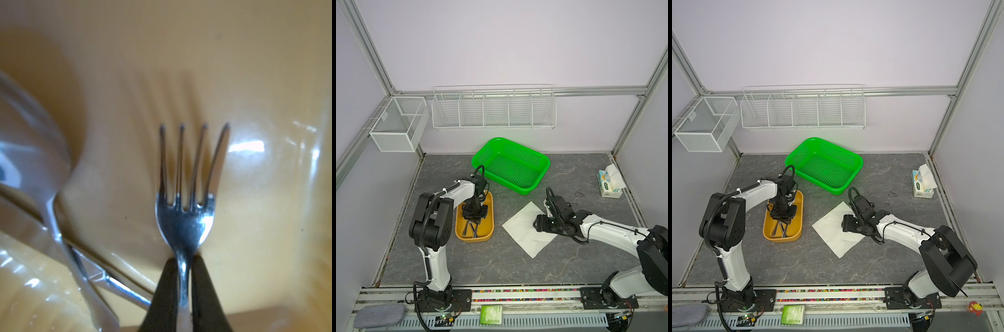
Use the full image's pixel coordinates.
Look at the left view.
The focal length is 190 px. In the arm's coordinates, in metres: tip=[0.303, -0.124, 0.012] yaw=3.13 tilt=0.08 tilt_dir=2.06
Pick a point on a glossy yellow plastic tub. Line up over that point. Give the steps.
Glossy yellow plastic tub: pixel (247, 146)
Going straight down, the gripper lands at: (178, 270)
Gap right in the image ≈ 0.021 m
Gap up in the image ≈ 0.066 m
Image right, in the arm's axes = (cos(yaw), sin(yaw)) = (cos(3.13), sin(3.13)) = (-1.000, 0.012)
Image up, in the arm's axes = (-sin(yaw), cos(yaw)) = (-0.012, -1.000)
Move = gap right × image right + gap up × image up = 0.021 × (-1.000, 0.012) + 0.066 × (-0.012, -1.000) = (-0.022, -0.066) m
New position = tip + move = (0.303, -0.124) + (-0.022, -0.066) = (0.281, -0.190) m
Length of the move = √((-0.022)² + (-0.066)²) = 0.070 m
Lined up already (within 0.02 m)? 0.070 ≥ 0.02, so no
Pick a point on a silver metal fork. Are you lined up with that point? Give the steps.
Silver metal fork: pixel (185, 218)
Going straight down, the gripper lands at: (178, 270)
Gap right in the image ≈ 0.003 m
Gap up in the image ≈ 0.039 m
Image right, in the arm's axes = (cos(yaw), sin(yaw)) = (cos(3.13), sin(3.13)) = (-1.000, 0.012)
Image up, in the arm's axes = (-sin(yaw), cos(yaw)) = (-0.012, -1.000)
Move = gap right × image right + gap up × image up = 0.003 × (-1.000, 0.012) + 0.039 × (-0.012, -1.000) = (-0.003, -0.039) m
New position = tip + move = (0.303, -0.124) + (-0.003, -0.039) = (0.300, -0.163) m
Length of the move = √((-0.003)² + (-0.039)²) = 0.039 m
Lined up (within 0.02 m)? 0.039 ≥ 0.02, so no
